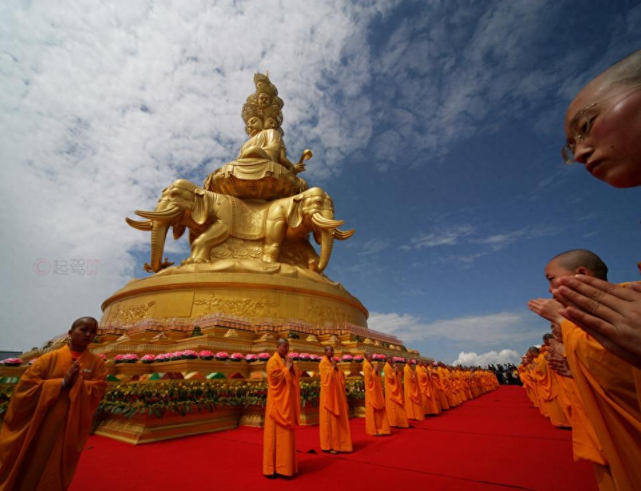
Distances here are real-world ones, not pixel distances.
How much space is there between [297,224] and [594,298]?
48.0 ft

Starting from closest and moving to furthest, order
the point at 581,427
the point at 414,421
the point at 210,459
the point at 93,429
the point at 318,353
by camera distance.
the point at 581,427 < the point at 210,459 < the point at 93,429 < the point at 414,421 < the point at 318,353

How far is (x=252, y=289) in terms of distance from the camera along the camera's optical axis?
1258 cm

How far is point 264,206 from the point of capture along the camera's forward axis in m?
16.7

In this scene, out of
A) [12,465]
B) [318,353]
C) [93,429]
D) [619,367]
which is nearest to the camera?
[619,367]

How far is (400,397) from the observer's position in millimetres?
6973

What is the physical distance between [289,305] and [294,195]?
7117mm

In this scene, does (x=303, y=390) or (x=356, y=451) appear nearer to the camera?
(x=356, y=451)

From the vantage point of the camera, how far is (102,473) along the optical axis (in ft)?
12.6

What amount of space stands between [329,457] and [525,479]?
2395mm

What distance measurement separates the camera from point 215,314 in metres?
11.3

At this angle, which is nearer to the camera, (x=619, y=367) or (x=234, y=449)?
(x=619, y=367)

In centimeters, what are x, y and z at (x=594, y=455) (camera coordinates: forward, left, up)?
(208, -170, -131)

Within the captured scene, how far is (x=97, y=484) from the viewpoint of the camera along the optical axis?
3.53 m

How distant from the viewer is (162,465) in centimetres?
406

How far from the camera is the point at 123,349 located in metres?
9.24

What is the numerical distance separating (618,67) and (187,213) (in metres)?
15.3

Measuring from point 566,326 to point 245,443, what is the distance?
4975mm

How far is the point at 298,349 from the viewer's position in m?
10.1

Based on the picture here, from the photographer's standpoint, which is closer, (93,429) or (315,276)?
(93,429)

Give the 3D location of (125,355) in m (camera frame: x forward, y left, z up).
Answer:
(8.45, 4.94, -2.78)

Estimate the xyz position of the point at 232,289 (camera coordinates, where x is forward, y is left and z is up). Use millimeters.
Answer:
(12453, 3298, -1630)

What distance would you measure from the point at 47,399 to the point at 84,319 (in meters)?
0.72
